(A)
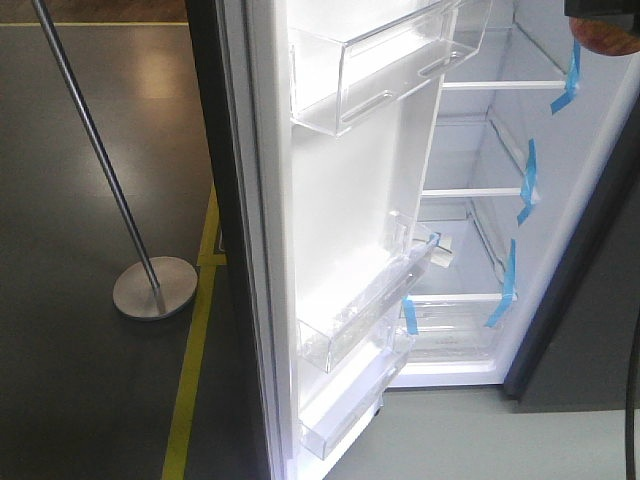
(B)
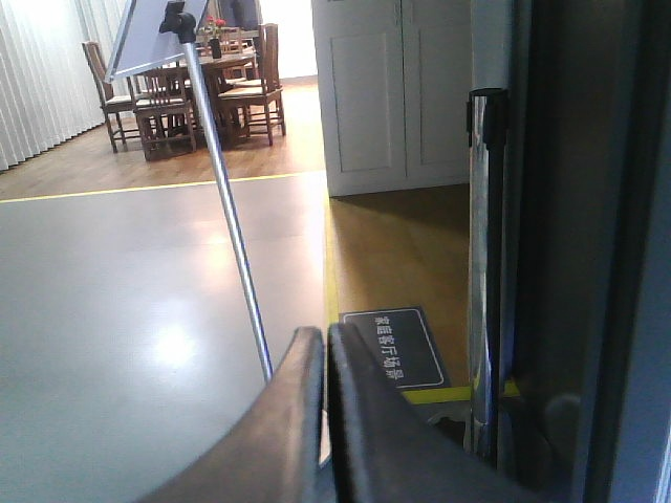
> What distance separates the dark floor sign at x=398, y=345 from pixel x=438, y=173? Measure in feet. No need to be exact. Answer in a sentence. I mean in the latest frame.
distance from the dark floor sign at x=398, y=345 to pixel x=438, y=173 is roughly 6 feet
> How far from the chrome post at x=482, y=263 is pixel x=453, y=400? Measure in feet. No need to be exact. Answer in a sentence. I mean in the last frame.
Pixel x=453, y=400 and the chrome post at x=482, y=263 sit about 2 feet from each other.
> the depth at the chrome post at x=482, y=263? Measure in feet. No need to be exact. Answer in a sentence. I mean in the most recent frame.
From where the picture was taken, the chrome post at x=482, y=263 is about 3 feet away.
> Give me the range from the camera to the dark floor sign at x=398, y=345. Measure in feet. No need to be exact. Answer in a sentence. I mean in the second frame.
The image puts the dark floor sign at x=398, y=345 at a depth of 6 feet.
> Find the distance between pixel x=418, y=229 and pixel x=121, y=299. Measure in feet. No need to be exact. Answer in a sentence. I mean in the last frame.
The direct distance between pixel x=418, y=229 and pixel x=121, y=299 works out to 5 feet.
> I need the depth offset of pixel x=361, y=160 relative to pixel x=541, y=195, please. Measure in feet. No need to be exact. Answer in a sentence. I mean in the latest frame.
Pixel x=361, y=160 is more remote from the camera than pixel x=541, y=195 by 7 feet.
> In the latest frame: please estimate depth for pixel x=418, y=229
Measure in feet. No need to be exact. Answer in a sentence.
Seen from the camera, pixel x=418, y=229 lies at a depth of 9 feet.
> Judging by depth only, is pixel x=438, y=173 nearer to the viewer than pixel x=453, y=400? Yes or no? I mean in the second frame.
No.
